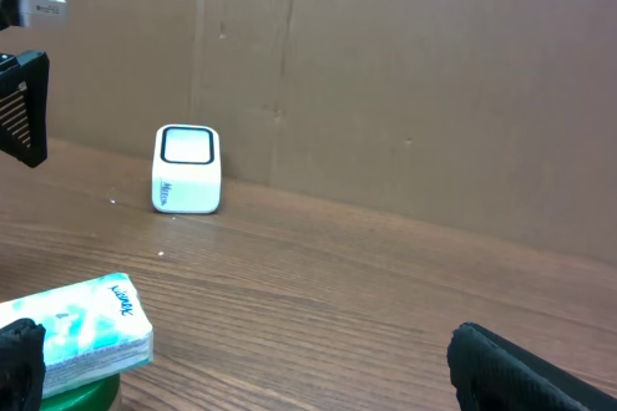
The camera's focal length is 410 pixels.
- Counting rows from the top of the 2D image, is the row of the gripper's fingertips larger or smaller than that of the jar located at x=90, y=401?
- smaller
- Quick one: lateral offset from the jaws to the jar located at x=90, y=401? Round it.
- 8 centimetres left
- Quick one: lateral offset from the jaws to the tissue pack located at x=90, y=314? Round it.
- 9 centimetres left
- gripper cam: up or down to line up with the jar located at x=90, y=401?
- down
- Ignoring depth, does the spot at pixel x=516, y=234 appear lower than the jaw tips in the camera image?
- no
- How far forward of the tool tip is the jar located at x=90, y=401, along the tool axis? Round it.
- roughly 6 centimetres
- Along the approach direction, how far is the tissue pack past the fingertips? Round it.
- roughly 9 centimetres
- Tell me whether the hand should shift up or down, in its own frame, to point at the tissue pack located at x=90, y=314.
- down
